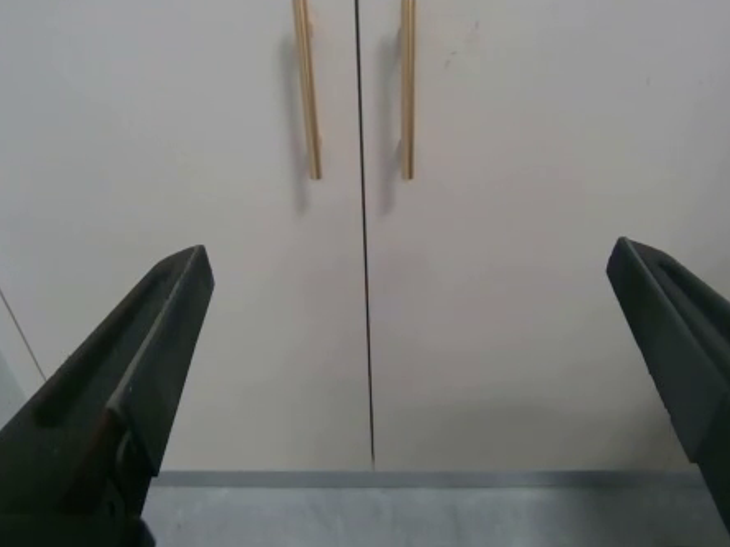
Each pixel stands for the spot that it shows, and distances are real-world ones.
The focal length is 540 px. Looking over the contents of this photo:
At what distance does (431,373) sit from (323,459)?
0.739 ft

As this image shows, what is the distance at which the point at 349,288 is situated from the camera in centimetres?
57.7

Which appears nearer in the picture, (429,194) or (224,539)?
(429,194)

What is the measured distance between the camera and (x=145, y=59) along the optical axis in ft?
1.470

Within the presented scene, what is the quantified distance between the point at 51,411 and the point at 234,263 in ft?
1.619

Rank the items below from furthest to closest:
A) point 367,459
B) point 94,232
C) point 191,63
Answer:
point 367,459 → point 94,232 → point 191,63

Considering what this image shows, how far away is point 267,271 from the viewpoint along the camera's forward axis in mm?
569

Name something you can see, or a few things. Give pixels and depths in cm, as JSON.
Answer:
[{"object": "double cabinet doors", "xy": [507, 311], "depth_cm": 58.8}]

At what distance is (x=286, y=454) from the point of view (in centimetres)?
74.6

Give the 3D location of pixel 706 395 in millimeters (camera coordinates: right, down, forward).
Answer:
(58, 21, 89)

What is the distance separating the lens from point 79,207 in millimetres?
530

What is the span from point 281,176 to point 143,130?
0.128m

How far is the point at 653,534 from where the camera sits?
0.779 m

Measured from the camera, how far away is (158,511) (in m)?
0.827

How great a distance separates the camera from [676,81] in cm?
44.4

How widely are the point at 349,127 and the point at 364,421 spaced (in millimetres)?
398

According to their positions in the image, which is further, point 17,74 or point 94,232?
point 94,232

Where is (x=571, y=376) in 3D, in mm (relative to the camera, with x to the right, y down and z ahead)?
(252, 127, 644)
